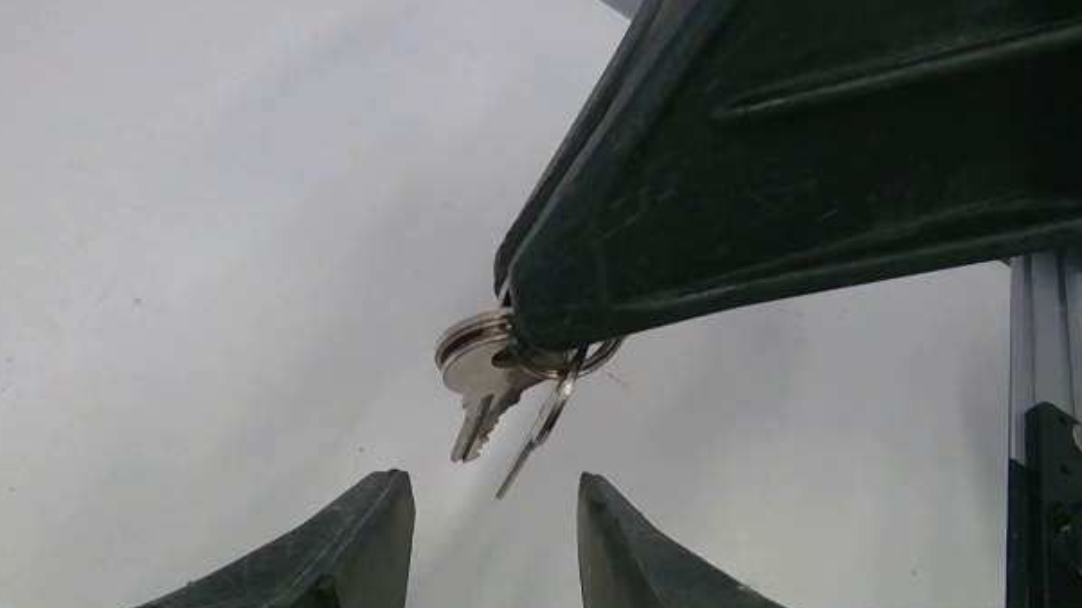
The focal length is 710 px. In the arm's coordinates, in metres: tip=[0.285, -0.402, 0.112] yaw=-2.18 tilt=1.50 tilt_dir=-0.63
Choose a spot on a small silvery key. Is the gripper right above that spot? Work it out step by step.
Small silvery key: at (488, 364)
Where the gripper would land: (492, 482)
Gap right in the image ≈ -0.018 m
Gap up in the image ≈ -0.015 m (measured in the arm's xy plane; from this camera angle, the point appears above the landing spot)
Image right, in the arm's axes = (cos(yaw), sin(yaw)) = (cos(-2.18), sin(-2.18)) = (-0.572, -0.820)
Image up, in the arm's axes = (-sin(yaw), cos(yaw)) = (0.820, -0.572)
Move = gap right · image right + gap up · image up = -0.018 · (-0.572, -0.820) + (-0.015) · (0.820, -0.572) = (-0.002, 0.023) m
Target = tip + move = (0.285, -0.402) + (-0.002, 0.023) = (0.283, -0.379) m
Length of the move = √((-0.002)² + 0.023²) = 0.023 m
Lined up (within 0.02 m)? 0.023 ≥ 0.02, so no
